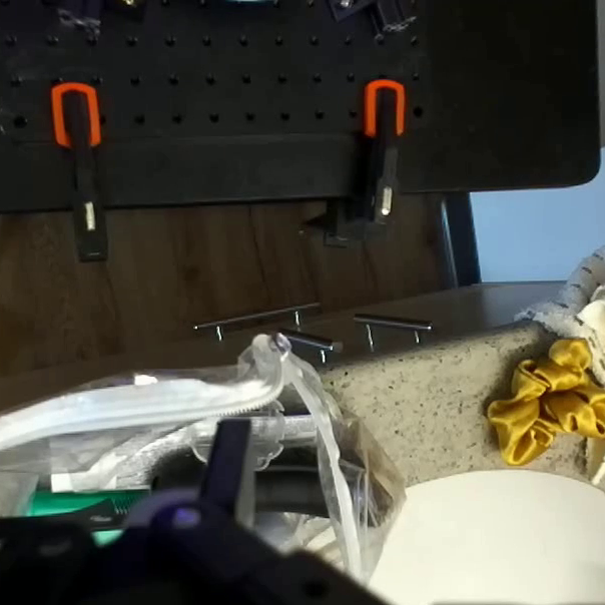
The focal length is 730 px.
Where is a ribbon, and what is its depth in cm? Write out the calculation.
Position in the image: (549, 400)
Edge pixels: (489, 425), (599, 384)
Span in the image = sqrt((599 - 489)**2 + (425 - 384)**2) = 117 px
Physical span ~ 8.8 cm
Distance from the camera = focal length * physical span / span in the image = 730 * 8.8 / 117 = 54.9 cm
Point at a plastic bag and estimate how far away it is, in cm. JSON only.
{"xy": [105, 404], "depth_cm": 30.4}
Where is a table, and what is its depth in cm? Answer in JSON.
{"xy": [431, 410], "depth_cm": 53.8}
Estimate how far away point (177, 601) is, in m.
0.109
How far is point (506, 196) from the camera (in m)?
1.211
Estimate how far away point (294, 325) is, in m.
1.385
